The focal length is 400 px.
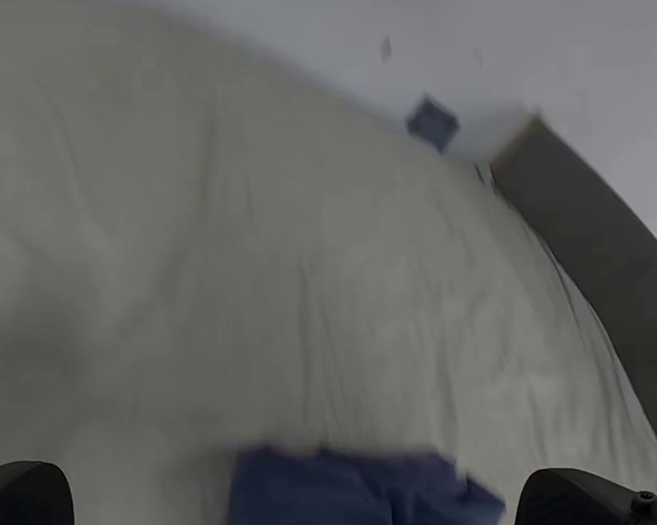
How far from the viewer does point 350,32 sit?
98.0 cm

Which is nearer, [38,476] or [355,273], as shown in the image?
[38,476]

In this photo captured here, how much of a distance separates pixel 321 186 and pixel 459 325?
0.26m

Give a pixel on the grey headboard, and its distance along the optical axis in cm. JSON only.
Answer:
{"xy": [625, 270], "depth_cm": 86.2}

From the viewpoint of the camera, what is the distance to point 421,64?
1.09 metres

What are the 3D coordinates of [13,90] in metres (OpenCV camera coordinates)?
(-0.313, -0.178, 0.294)

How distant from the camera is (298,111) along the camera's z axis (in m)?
0.69

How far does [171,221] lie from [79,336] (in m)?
0.14

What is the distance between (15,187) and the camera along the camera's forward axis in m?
0.24

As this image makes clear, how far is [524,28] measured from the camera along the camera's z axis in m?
1.05

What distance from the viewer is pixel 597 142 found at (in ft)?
4.86

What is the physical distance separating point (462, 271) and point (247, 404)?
1.532ft

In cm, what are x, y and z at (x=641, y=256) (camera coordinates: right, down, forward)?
(80.9, -1.9, 83.0)

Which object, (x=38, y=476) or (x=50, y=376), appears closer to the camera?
(x=38, y=476)

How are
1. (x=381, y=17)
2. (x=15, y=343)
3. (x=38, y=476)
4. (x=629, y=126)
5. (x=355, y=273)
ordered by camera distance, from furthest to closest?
(x=629, y=126), (x=381, y=17), (x=355, y=273), (x=15, y=343), (x=38, y=476)

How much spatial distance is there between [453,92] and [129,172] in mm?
1143

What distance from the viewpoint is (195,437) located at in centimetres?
21.6

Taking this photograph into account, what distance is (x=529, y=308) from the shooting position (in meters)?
0.71
